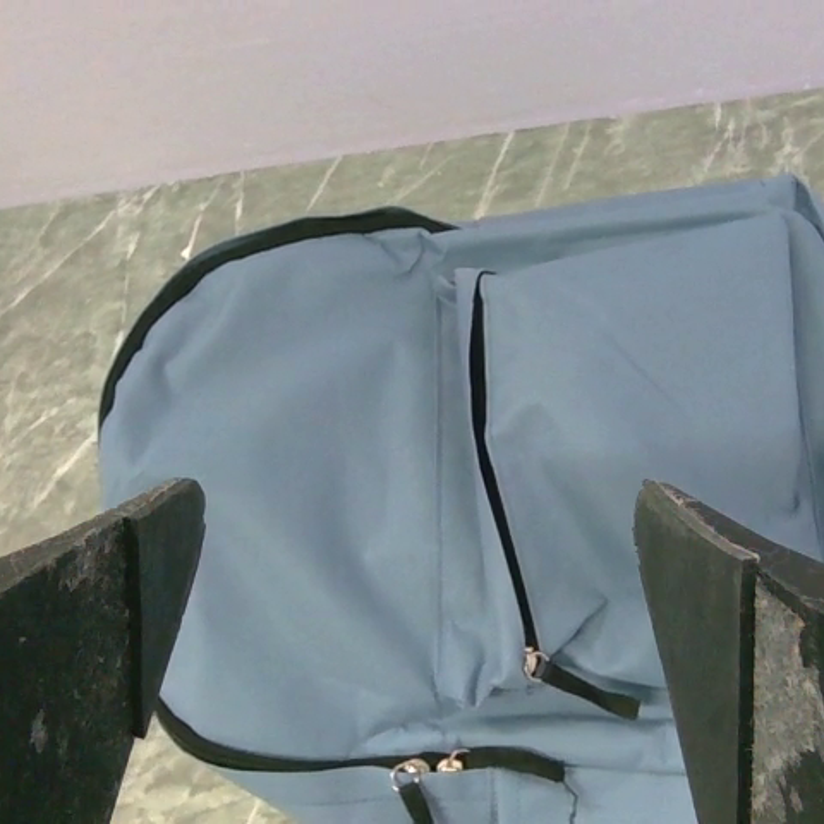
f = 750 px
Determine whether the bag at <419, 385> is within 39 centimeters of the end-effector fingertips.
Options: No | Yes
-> Yes
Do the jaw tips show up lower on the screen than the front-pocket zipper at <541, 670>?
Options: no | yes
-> no
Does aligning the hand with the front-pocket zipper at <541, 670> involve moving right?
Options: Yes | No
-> Yes
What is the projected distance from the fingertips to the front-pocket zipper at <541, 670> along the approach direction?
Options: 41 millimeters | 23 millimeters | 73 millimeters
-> 41 millimeters
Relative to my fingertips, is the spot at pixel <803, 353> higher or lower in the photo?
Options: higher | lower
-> higher
